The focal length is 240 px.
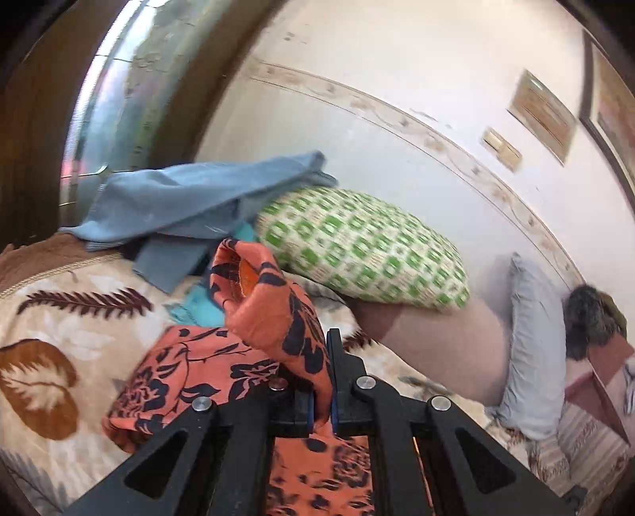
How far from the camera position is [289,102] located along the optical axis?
776 millimetres

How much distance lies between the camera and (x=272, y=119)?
0.818 metres

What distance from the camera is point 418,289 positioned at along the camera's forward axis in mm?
490

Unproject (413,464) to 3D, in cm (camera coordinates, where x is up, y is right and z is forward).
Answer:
(-4.5, 2.3, 4.1)

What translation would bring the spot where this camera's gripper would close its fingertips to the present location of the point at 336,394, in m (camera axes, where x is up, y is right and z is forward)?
(-0.006, 0.007, -0.055)

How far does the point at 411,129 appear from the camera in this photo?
69.2 centimetres

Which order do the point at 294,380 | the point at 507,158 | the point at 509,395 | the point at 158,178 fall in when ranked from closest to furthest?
the point at 294,380 < the point at 158,178 < the point at 509,395 < the point at 507,158

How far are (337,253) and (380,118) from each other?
583 millimetres

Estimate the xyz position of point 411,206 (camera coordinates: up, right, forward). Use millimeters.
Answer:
(229, 325, 774)

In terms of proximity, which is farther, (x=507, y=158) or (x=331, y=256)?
(x=507, y=158)

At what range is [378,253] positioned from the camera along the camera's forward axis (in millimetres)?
490

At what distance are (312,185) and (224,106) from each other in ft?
2.111

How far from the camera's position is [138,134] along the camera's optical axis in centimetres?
55.1

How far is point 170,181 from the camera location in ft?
1.125

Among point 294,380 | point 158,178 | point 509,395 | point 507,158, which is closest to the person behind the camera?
point 294,380

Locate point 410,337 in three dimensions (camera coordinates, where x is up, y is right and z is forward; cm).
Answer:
(-16.1, 23.3, 56.3)

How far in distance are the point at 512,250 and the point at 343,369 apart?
0.947 m

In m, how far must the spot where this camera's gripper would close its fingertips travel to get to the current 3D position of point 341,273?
0.353

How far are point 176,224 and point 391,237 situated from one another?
1.416ft

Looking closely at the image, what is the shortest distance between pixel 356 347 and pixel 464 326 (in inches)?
12.95

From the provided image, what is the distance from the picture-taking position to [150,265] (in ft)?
1.117

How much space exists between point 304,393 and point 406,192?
2.691ft

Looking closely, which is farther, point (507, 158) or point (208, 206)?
point (507, 158)

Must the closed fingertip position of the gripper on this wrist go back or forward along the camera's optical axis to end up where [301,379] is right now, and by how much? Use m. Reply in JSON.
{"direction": "back", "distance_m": 0.056}

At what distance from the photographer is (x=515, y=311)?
575 millimetres

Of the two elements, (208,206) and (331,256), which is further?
(331,256)

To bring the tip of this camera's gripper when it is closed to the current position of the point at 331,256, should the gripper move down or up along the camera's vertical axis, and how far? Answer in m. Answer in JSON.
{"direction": "up", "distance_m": 0.067}
